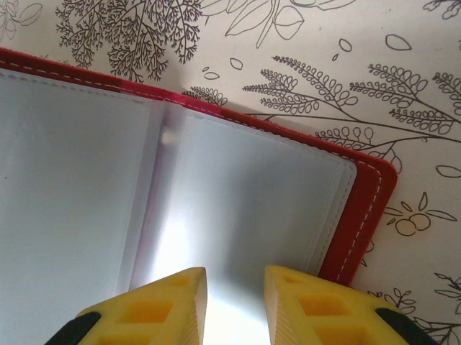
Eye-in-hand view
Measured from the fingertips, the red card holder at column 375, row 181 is 53 millimeters away.
